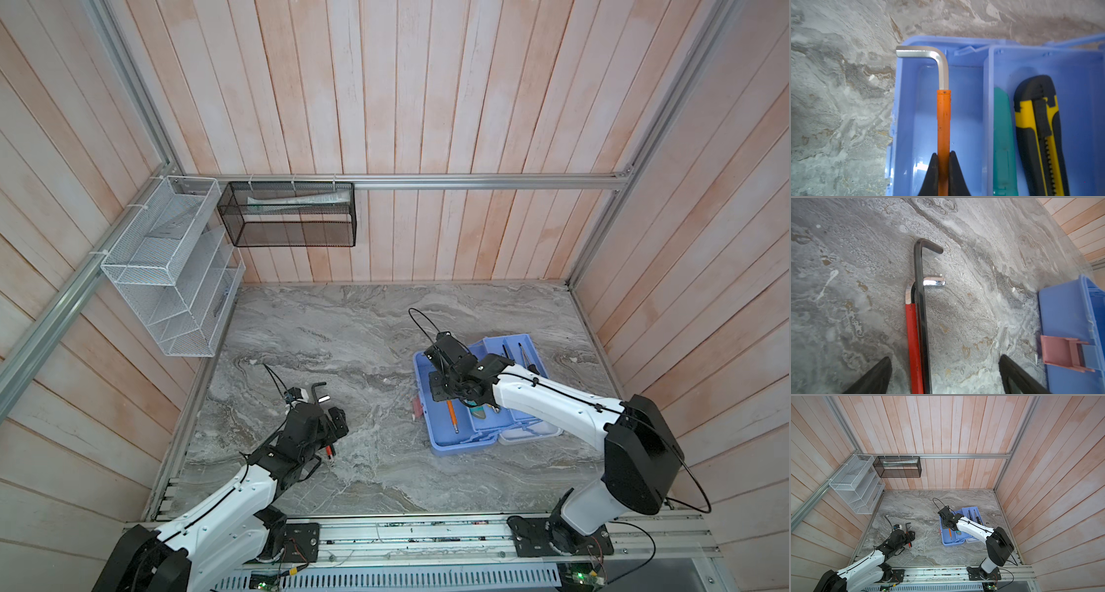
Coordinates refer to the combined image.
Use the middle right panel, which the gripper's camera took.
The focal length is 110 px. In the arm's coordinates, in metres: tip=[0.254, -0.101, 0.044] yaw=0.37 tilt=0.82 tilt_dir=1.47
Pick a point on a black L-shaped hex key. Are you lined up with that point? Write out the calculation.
Black L-shaped hex key: at (920, 299)
Spot straight below the gripper: (929, 353)
Offset right in the picture ~ -0.018 m
Offset up in the picture ~ 0.054 m
Picture right, in the arm's axes = (cos(yaw), sin(yaw)) = (cos(0.37), sin(0.37)) = (0.932, 0.362)
Picture up, in the arm's axes = (-sin(yaw), cos(yaw)) = (-0.362, 0.932)
Move = offset right * picture right + offset up * picture up = -0.018 * (0.932, 0.362) + 0.054 * (-0.362, 0.932) = (-0.036, 0.044) m
Target = tip + move = (0.254, -0.101) + (-0.036, 0.044) = (0.218, -0.057) m
Distance to move = sqrt((-0.036)**2 + 0.044**2) = 0.057 m
Lined up (within 0.02 m)? 0.057 >= 0.02, so no
